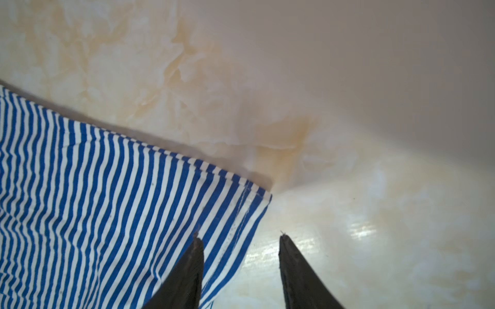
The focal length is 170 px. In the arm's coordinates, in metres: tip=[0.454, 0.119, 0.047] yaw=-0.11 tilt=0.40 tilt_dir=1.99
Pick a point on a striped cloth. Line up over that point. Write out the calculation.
Striped cloth: pixel (107, 203)
Going straight down, the gripper lands at: (252, 219)
Error right in the image ~ -0.126 m
Error up in the image ~ 0.000 m
Image right, in the arm's axes = (cos(yaw), sin(yaw)) = (cos(-0.11), sin(-0.11)) = (0.994, -0.110)
Image up, in the arm's axes = (-sin(yaw), cos(yaw)) = (0.110, 0.994)
Move = error right * image right + error up * image up = -0.126 * (0.994, -0.110) + 0.000 * (0.110, 0.994) = (-0.125, 0.014) m
Target = tip + move = (0.454, 0.119) + (-0.125, 0.014) = (0.329, 0.133) m
Distance to move = sqrt((-0.125)**2 + 0.014**2) = 0.126 m
Lined up before moving (within 0.02 m)? 0.126 >= 0.02, so no
